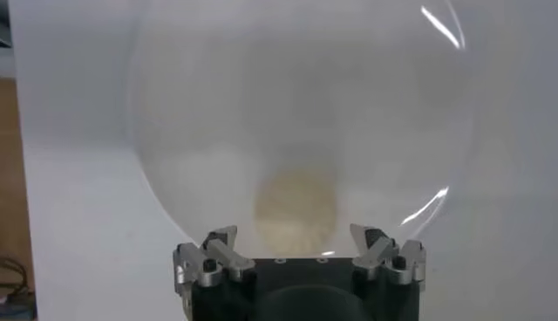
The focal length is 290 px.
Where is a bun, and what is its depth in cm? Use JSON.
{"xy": [296, 208], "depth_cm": 27.8}
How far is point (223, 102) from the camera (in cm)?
25.6
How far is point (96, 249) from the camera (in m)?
0.259
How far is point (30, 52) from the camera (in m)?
0.234
